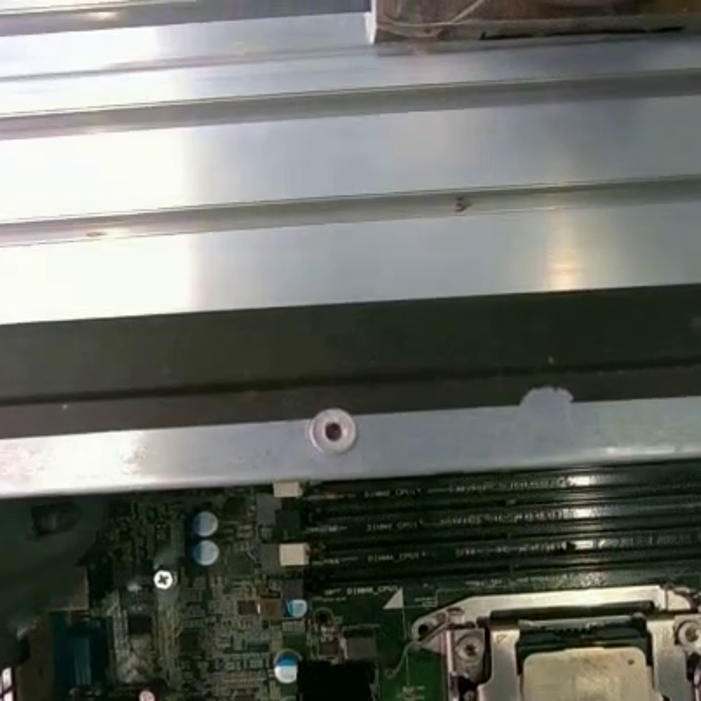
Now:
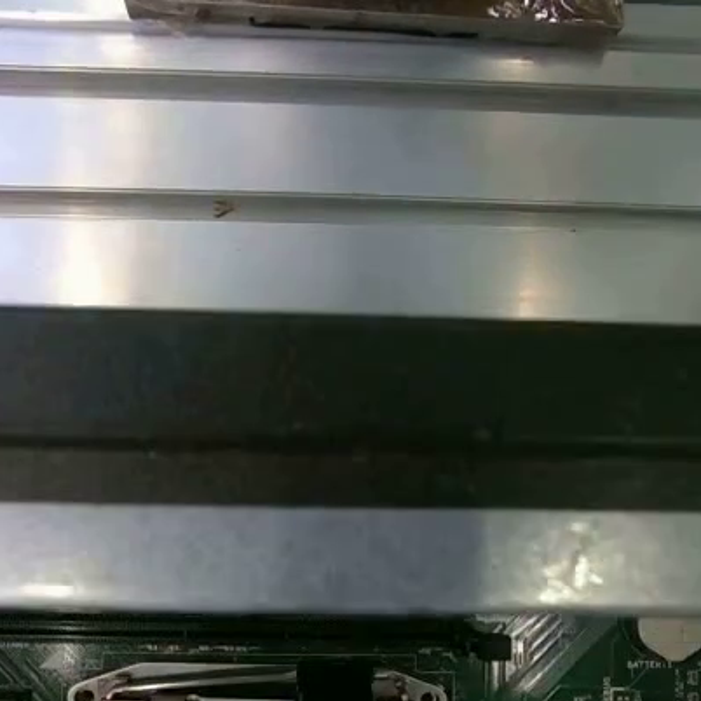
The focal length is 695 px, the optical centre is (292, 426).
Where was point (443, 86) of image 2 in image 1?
[652, 77]
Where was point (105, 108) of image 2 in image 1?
[359, 124]
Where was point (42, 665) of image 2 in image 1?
[385, 606]
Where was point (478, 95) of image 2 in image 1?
[684, 82]
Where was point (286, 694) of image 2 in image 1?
[599, 612]
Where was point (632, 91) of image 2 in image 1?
out of view
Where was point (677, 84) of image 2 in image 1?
out of view
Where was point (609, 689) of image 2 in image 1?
out of view
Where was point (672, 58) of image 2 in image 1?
out of view
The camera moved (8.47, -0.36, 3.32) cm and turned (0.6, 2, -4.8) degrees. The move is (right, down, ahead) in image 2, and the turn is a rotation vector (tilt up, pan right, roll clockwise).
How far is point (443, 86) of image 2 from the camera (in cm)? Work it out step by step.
In image 1: (652, 77)
Lens distortion: small
Without the rotation = (652, 77) rotated by (-0.6, -2, 4.8) degrees = (647, 122)
Shift in x = 647 - 443 = 204 px
Pixels from centre = 647 - 292 = 355 px
Depth = (focal length * move right - pixels from centre * move ahead) / shift = (695 * 8.47 - 355 * 3.32) / 204 = (5886.65 - 1178.6) / 204 = 4708.05 / 204 = 23.1 cm
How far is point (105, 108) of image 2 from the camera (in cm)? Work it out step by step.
In image 1: (359, 124)
Lens distortion: small
Without the rotation = (359, 124) rotated by (-0.6, -2, 4.8) degrees = (359, 139)
Shift in x = 359 - 105 = 254 px
Pixels from centre = 359 - 292 = 67 px
Depth = (focal length * move right - pixels from centre * move ahead) / shift = (695 * 8.47 - 67 * 3.32) / 254 = (5886.65 - 222.44) / 254 = 5664.21 / 254 = 22.3 cm
